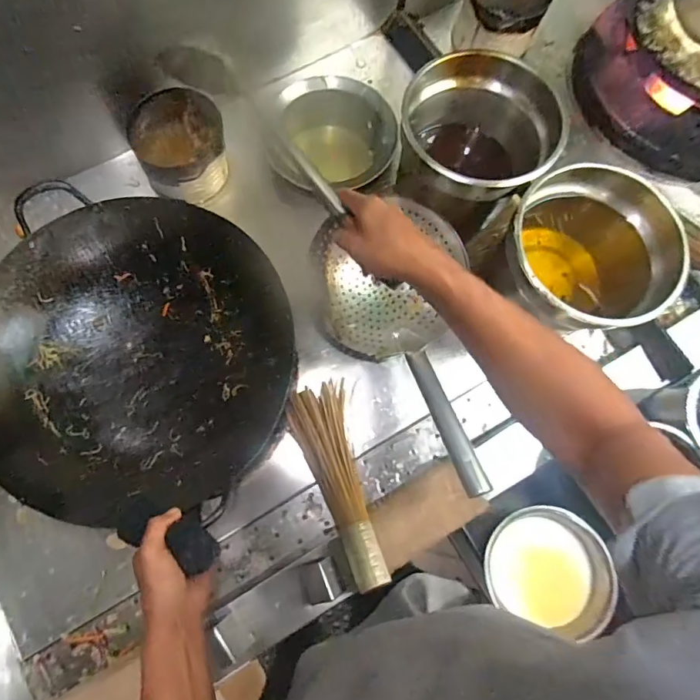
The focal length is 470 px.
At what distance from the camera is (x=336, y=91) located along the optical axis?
85.2 centimetres

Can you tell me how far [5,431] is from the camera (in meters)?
0.584

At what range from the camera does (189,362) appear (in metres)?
0.700

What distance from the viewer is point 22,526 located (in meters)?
0.688

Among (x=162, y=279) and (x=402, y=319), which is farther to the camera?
(x=402, y=319)

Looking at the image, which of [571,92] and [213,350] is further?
[571,92]

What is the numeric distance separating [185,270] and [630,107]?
2.762 feet

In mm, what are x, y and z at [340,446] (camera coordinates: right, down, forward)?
(-17, 145, 711)

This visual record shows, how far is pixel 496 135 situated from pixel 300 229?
1.211 feet

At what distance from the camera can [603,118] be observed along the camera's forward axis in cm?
92.5

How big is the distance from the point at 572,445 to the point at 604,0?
1.197 m

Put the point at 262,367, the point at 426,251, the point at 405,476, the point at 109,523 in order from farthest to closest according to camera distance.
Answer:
the point at 405,476 → the point at 262,367 → the point at 109,523 → the point at 426,251

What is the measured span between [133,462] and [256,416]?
178mm

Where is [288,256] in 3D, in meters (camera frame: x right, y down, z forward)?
(-0.125, -0.184, 0.920)

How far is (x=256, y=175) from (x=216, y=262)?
26.7 centimetres

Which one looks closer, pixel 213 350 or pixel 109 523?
pixel 109 523

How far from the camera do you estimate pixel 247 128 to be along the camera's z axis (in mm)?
843

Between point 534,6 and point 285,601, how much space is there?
1.122 meters

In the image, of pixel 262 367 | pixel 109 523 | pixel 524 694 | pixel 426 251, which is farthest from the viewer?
pixel 262 367

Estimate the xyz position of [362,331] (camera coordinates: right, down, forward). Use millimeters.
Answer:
(16, -30, 764)

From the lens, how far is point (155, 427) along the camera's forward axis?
2.157ft

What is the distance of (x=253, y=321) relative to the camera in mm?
687

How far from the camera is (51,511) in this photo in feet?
1.773
